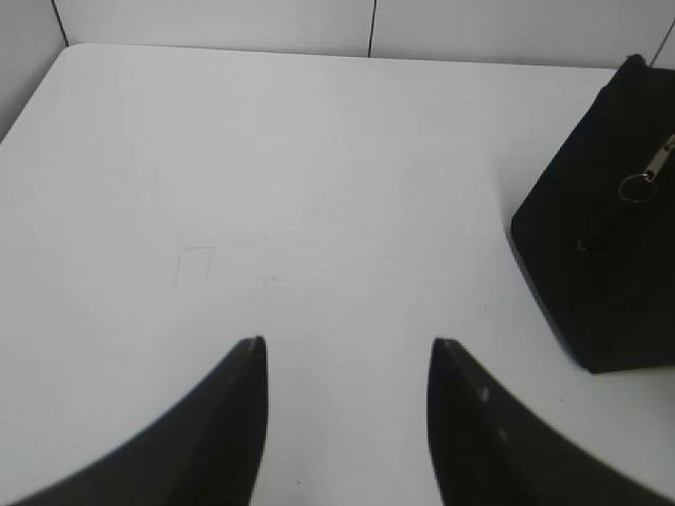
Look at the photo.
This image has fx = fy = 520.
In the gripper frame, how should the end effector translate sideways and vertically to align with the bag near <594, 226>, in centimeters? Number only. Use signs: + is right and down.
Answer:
(17.6, 4.9)
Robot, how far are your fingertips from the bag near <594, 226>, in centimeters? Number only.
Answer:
30.9
